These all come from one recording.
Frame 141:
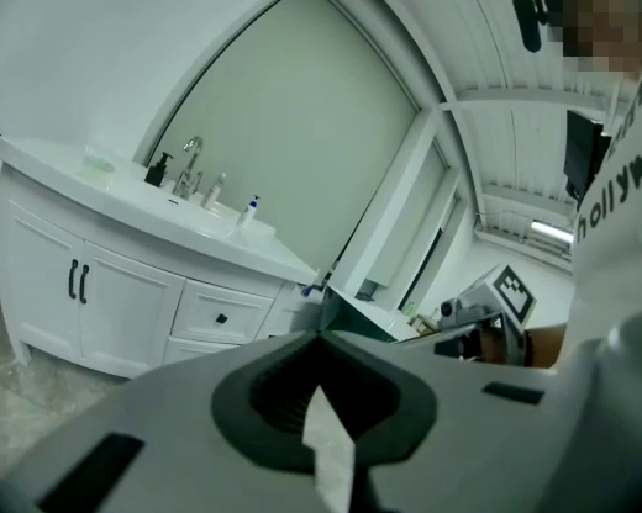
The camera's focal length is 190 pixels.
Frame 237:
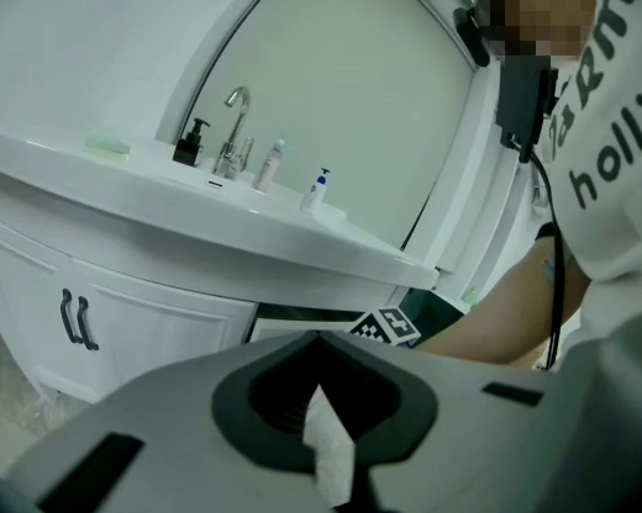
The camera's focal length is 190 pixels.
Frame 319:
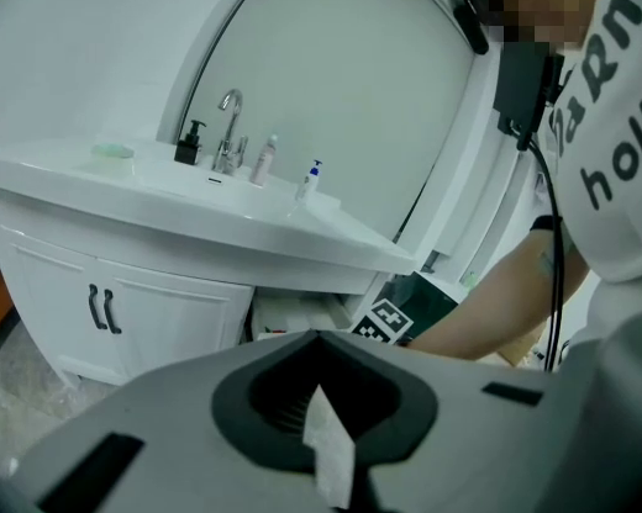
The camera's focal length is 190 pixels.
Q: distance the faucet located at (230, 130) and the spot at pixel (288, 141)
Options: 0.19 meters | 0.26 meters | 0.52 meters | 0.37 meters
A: 0.37 meters
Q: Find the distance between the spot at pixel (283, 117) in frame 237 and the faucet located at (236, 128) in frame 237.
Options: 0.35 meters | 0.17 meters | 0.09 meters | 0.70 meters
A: 0.35 meters
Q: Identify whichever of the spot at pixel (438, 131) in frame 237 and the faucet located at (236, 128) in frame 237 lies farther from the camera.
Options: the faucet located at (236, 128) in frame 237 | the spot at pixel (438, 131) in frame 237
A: the spot at pixel (438, 131) in frame 237
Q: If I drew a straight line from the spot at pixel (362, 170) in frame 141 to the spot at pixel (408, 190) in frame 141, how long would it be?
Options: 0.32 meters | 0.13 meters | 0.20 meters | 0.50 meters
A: 0.50 meters
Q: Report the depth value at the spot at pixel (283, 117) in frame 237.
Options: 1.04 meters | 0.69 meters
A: 0.69 meters
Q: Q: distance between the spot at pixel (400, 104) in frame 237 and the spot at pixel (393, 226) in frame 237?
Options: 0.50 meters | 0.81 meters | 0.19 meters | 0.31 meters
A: 0.81 meters
